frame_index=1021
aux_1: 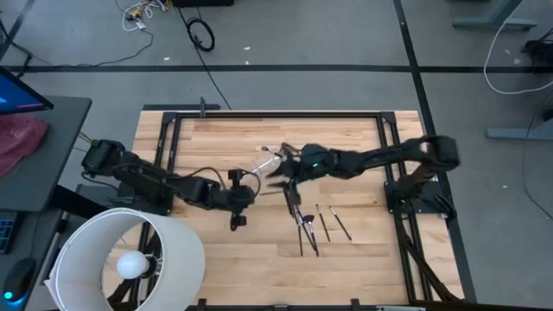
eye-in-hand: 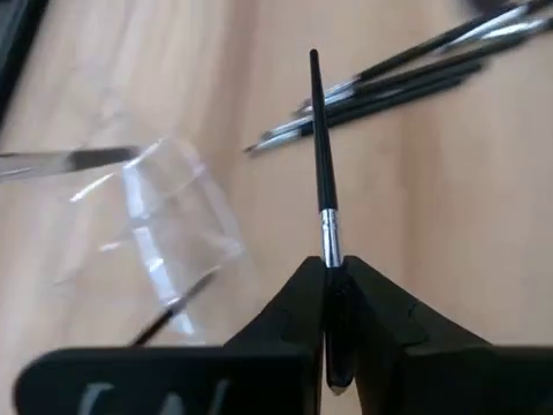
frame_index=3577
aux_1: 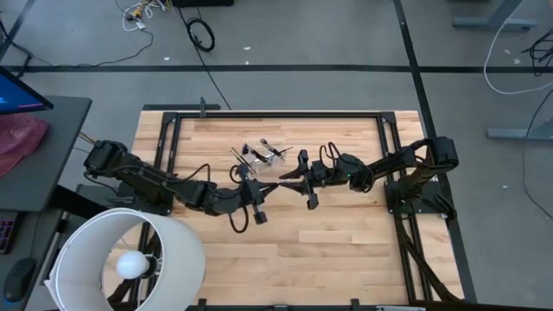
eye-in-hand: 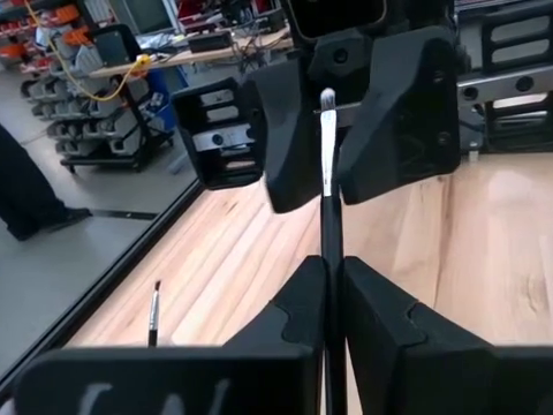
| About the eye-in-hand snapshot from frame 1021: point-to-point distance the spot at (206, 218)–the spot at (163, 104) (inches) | 4.5 |
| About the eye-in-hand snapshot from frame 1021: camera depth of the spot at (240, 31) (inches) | 11.9 |
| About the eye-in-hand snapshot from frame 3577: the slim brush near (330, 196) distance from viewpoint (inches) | 4.2 |
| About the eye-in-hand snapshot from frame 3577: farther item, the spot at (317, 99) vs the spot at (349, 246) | spot at (349, 246) |
